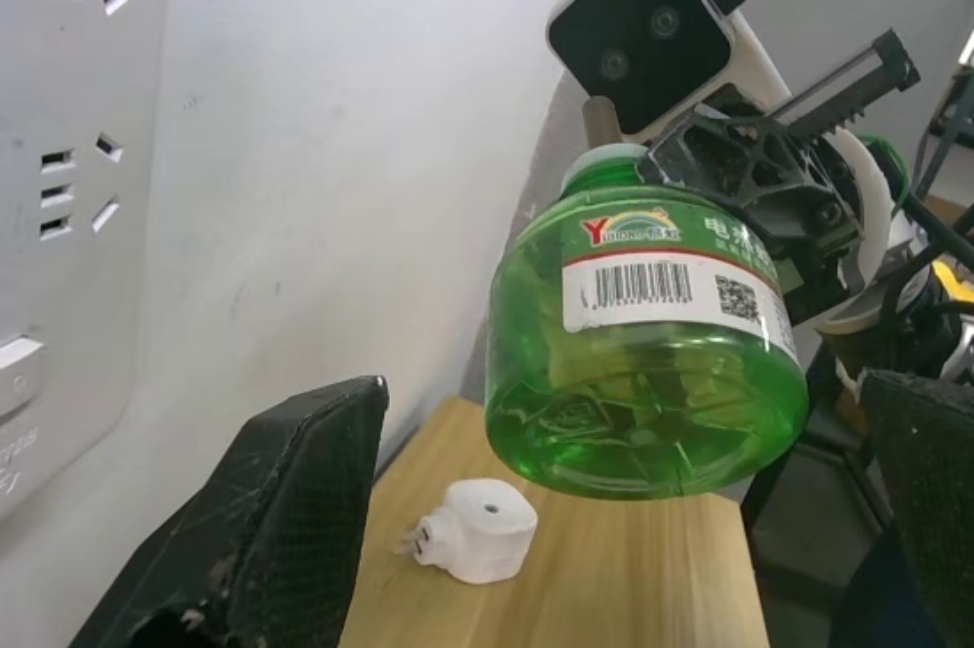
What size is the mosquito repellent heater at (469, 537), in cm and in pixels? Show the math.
Real span ≈ 7.1 cm
Edges: (453, 576), (494, 478)
Apparent span = sqrt((494 - 453)^2 + (576 - 478)^2) = 106 px
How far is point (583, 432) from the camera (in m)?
0.115
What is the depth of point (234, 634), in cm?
5.9
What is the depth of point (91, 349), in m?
0.167
